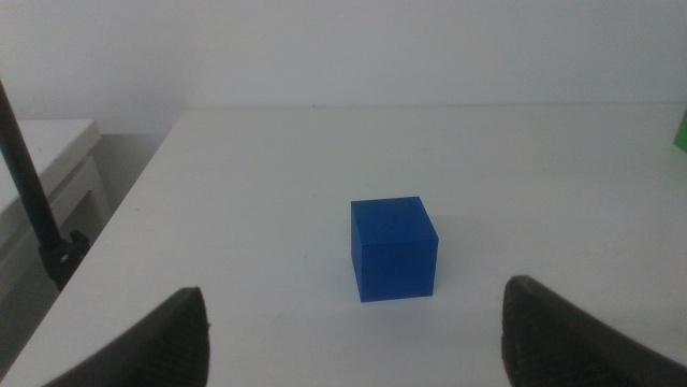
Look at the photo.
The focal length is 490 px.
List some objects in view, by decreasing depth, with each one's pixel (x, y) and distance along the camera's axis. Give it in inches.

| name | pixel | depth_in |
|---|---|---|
| white cabinet | [60, 151] | 21.1 |
| green object | [681, 139] | 20.5 |
| black pole | [60, 258] | 18.2 |
| blue cube | [395, 241] | 12.1 |

